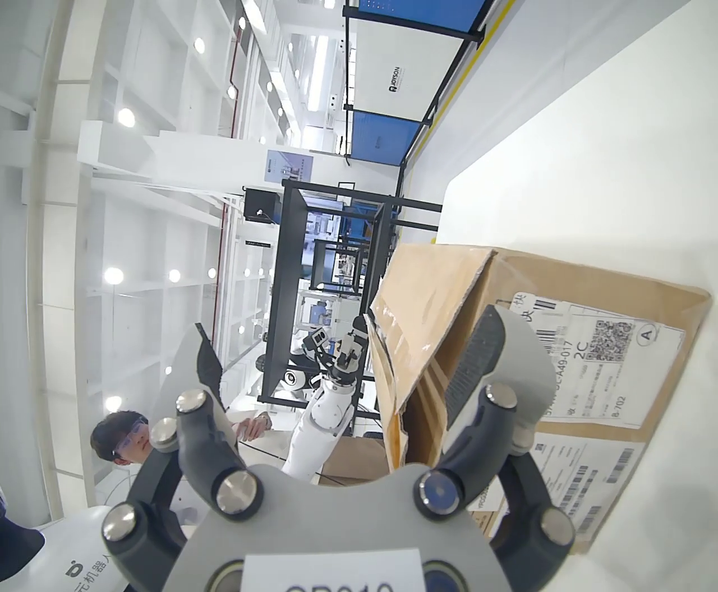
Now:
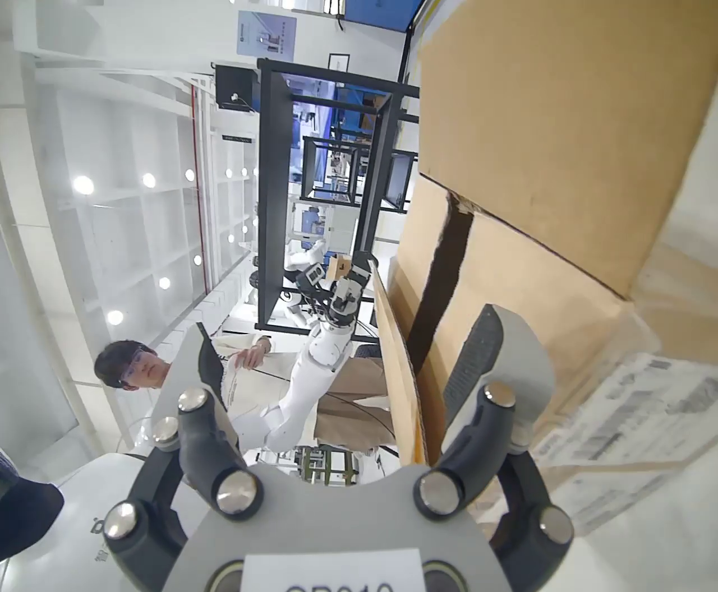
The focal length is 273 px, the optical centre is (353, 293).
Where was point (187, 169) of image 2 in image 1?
[210, 268]
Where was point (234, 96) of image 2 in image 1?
[259, 212]
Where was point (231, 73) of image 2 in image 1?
[259, 194]
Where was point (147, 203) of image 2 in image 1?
[168, 295]
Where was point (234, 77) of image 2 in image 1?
[260, 197]
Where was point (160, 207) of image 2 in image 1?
[179, 299]
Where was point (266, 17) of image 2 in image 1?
[289, 155]
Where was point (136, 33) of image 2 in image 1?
[184, 160]
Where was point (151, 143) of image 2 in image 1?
[182, 245]
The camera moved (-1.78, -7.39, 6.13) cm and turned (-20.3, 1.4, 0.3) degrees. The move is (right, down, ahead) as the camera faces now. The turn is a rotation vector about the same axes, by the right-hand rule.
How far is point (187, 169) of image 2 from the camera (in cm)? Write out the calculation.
In image 1: (210, 268)
Lens distortion: small
With the camera's turn undone = (210, 268) rotated by (20.3, -1.4, -0.3) degrees = (185, 162)
Parallax in y = 162 - 169 = -7 px, too small to triangulate
Estimated depth ≈ 476.8 cm
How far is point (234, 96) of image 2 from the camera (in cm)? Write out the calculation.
In image 1: (259, 212)
Lens distortion: too large to triangulate
Estimated depth ≈ 301.4 cm
